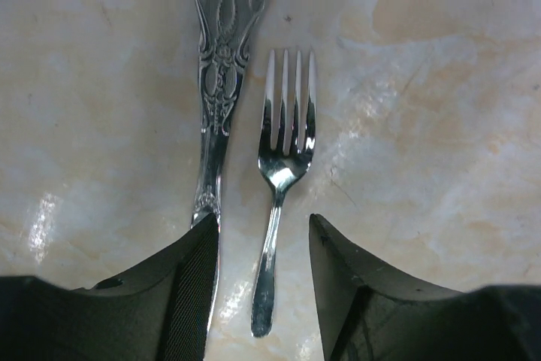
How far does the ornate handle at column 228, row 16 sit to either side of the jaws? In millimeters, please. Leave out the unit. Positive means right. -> -13
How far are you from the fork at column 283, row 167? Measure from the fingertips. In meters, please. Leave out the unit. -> 0.027
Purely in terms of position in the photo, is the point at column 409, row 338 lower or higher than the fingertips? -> lower
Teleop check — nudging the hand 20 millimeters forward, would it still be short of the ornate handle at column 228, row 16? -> yes
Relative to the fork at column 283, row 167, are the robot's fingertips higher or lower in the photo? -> lower
